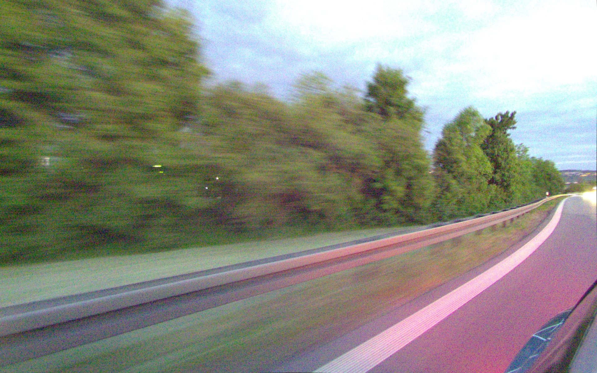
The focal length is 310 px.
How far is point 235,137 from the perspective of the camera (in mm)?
11880

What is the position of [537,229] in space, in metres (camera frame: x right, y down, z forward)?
(8.65, 1.60, 11.01)

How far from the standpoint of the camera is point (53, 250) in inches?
397

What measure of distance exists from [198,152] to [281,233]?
483cm

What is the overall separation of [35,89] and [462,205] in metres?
23.2

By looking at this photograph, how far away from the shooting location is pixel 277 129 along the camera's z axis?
14322mm

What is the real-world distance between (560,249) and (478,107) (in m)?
18.4

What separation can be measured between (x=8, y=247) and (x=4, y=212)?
1395 millimetres

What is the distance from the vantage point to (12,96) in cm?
1239

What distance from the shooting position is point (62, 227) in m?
10.7

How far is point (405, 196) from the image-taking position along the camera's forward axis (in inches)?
641

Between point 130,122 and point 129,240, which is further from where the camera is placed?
point 130,122

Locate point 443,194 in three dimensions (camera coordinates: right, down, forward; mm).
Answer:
(9684, 695, 20032)

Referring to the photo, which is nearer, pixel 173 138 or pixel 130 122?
pixel 173 138

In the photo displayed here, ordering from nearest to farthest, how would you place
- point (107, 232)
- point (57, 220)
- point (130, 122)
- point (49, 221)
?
point (49, 221), point (57, 220), point (107, 232), point (130, 122)

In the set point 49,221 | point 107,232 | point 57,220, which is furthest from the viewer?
point 107,232

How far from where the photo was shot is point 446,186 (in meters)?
20.1

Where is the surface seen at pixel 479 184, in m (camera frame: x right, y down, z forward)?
(15.47, 0.15, 25.75)

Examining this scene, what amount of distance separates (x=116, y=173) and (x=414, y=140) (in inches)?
544

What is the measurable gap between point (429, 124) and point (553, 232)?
7.18m

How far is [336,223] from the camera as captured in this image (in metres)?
15.4

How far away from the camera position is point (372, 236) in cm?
1161

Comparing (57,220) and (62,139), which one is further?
(57,220)
